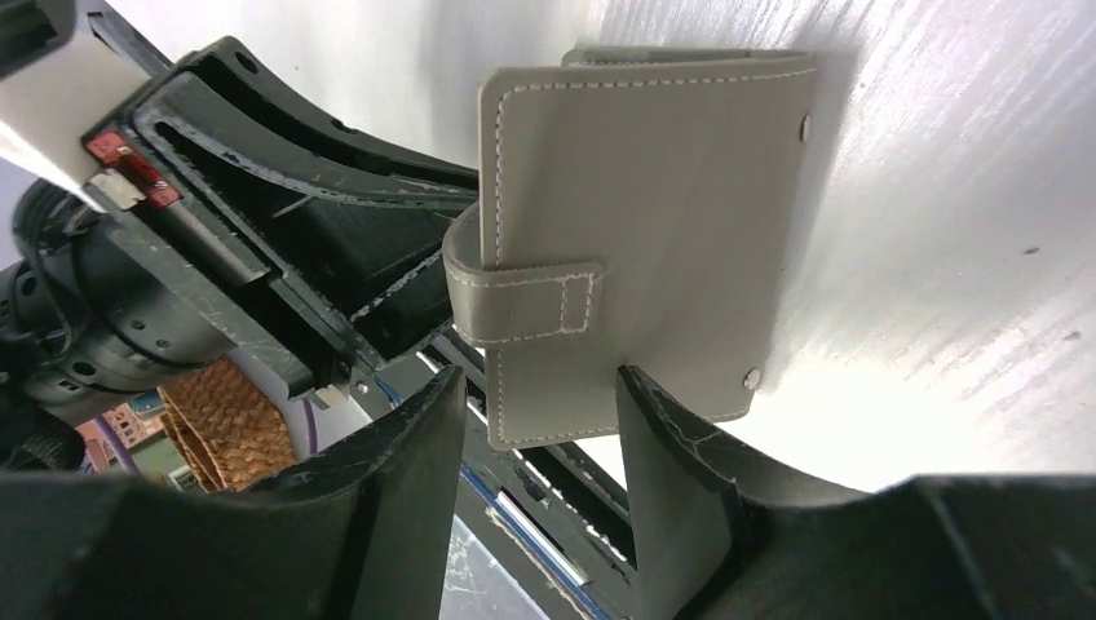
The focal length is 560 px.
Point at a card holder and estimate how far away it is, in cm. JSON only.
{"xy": [614, 251], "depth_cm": 13.6}
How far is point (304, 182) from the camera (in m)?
0.15
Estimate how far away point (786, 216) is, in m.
0.14
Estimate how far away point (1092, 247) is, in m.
0.11
